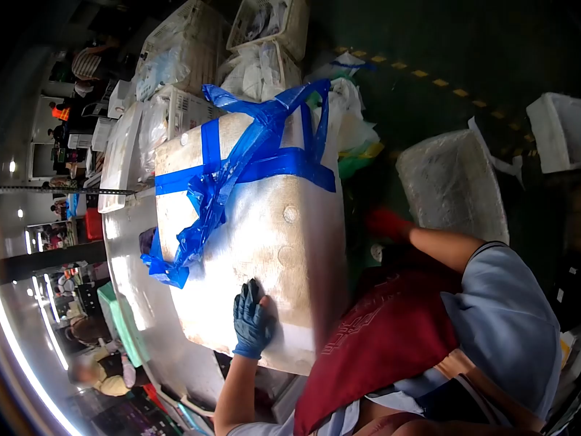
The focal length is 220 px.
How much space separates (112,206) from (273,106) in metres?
1.029

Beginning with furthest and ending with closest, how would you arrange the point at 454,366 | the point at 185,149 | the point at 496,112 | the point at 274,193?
the point at 496,112
the point at 185,149
the point at 274,193
the point at 454,366

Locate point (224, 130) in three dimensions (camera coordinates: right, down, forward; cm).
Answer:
(-13.8, -17.9, 41.9)

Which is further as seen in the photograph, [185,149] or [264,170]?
[185,149]

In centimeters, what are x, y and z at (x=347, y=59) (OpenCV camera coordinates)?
(35.0, -104.0, 115.2)

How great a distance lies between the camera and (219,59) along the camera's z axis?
1.050 meters

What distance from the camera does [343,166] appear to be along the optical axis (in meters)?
1.024

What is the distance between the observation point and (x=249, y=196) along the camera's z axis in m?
0.411

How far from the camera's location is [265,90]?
0.982 meters

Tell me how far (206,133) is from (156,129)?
0.651 m

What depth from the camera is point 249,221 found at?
0.417 m

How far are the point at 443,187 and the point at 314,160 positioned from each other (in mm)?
958

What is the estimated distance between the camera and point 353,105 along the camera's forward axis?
3.428 ft

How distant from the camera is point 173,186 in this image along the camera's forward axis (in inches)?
19.92

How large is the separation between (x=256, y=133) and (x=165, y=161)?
315 mm

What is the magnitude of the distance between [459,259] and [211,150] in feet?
1.729

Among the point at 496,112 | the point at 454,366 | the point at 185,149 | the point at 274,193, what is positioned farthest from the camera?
the point at 496,112

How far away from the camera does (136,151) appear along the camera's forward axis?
0.910 m

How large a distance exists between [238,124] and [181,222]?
0.278 meters

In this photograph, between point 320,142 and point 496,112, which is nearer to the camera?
point 320,142

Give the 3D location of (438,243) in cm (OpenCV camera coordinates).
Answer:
(27.6, 4.8, 34.8)

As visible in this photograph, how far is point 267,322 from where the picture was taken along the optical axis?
411 millimetres
